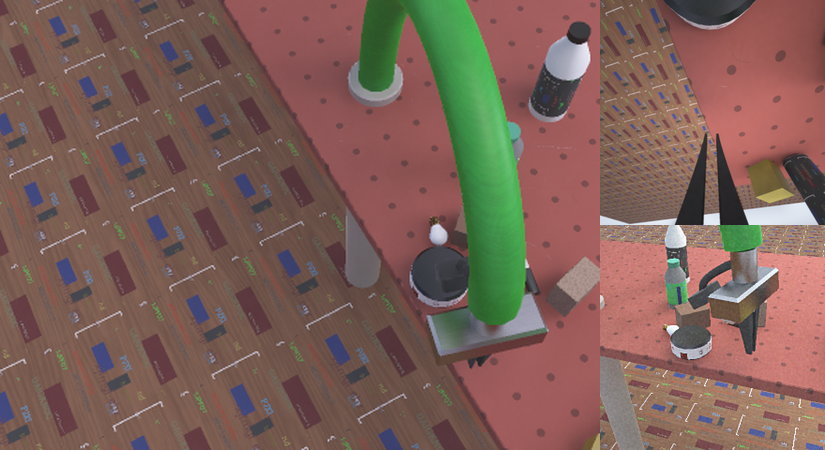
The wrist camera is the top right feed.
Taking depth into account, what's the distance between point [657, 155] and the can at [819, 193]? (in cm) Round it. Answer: 182cm
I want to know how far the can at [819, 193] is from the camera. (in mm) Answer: 159mm
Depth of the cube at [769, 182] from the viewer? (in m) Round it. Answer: 0.20m
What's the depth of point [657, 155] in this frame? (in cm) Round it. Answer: 158cm
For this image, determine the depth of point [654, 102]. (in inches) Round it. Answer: 43in
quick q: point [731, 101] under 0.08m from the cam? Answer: no
